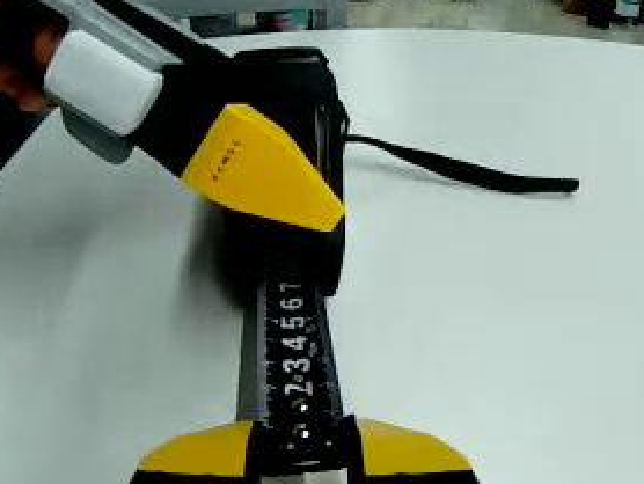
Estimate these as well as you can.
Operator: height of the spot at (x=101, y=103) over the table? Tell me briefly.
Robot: Measured up from the table, the spot at (x=101, y=103) is at 9.5 cm.
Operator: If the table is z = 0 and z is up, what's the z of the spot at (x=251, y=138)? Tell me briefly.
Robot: Relative to the table, the height of the spot at (x=251, y=138) is 8.0 cm.
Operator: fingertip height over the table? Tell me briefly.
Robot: To bring its tips level with the table, the hand must descend 2.4 cm.
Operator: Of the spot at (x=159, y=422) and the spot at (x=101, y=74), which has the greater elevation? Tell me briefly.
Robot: The one that's higher is the spot at (x=101, y=74).
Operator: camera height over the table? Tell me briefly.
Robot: The camera is 14.6 cm above the table.
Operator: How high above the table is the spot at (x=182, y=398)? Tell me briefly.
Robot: The spot at (x=182, y=398) is 0.0 cm above the table.
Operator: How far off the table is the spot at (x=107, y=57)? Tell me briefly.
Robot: Relative to the table, the height of the spot at (x=107, y=57) is 10.8 cm.
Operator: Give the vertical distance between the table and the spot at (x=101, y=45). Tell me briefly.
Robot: The spot at (x=101, y=45) is 11.1 cm above the table.
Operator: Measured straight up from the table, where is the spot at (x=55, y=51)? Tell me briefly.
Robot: Relative to the table, the height of the spot at (x=55, y=51) is 11.2 cm.
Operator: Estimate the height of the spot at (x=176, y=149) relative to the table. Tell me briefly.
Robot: Measured up from the table, the spot at (x=176, y=149) is at 7.8 cm.
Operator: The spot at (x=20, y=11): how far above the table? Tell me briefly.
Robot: Relative to the table, the height of the spot at (x=20, y=11) is 12.6 cm.
